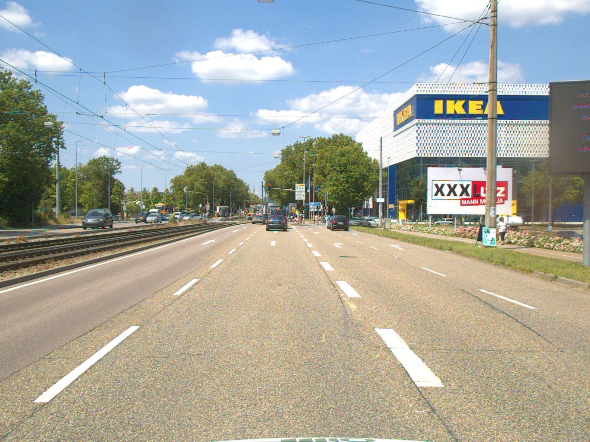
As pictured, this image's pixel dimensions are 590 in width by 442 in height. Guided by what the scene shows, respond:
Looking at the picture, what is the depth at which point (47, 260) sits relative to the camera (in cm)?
1745

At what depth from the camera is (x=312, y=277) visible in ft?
48.7

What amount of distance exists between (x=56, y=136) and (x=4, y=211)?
880 centimetres

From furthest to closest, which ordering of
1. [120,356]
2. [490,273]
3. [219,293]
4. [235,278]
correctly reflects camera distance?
[490,273] → [235,278] → [219,293] → [120,356]

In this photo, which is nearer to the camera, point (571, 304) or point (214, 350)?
point (214, 350)

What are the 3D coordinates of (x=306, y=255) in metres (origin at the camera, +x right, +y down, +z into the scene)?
(0.45, 1.25, 22.57)

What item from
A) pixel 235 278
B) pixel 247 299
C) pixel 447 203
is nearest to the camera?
pixel 247 299

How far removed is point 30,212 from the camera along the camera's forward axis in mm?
63833

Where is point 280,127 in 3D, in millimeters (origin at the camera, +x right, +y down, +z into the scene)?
(-1070, -6808, 45430)

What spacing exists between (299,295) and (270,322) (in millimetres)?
2797

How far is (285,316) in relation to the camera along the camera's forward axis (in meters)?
8.89

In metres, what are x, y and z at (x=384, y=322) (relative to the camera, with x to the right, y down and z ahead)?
(1.28, 1.39, 8.56)

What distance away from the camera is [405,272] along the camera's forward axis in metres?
16.8

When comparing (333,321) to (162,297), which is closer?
(333,321)

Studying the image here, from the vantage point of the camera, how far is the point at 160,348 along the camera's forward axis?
6.75 metres

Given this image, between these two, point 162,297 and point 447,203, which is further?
point 447,203

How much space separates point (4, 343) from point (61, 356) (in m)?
1.01

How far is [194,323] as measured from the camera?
326 inches

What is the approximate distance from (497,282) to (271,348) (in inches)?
379

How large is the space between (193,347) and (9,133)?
184ft

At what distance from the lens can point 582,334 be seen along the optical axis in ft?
26.0

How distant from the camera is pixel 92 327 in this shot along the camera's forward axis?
7.94 meters

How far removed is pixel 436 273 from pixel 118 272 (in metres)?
8.62
